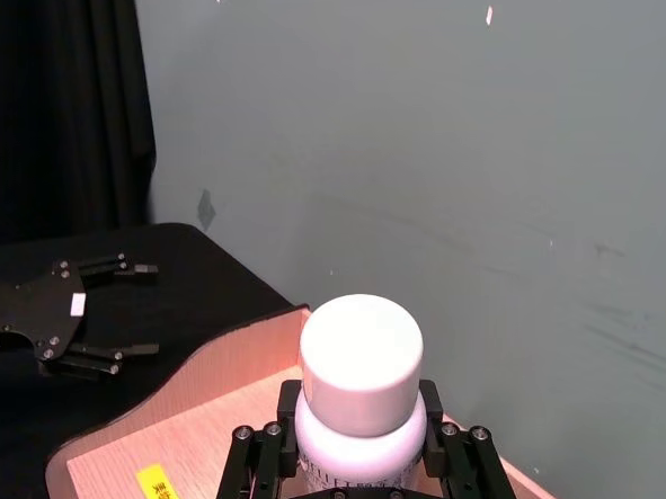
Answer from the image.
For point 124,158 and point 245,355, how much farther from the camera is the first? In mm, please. 559 mm.
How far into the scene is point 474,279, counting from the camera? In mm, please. 387 mm.
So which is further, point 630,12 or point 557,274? Point 557,274.
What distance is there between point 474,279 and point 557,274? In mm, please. 73 mm.
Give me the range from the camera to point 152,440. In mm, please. 283 mm.
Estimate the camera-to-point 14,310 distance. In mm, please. 304 mm.
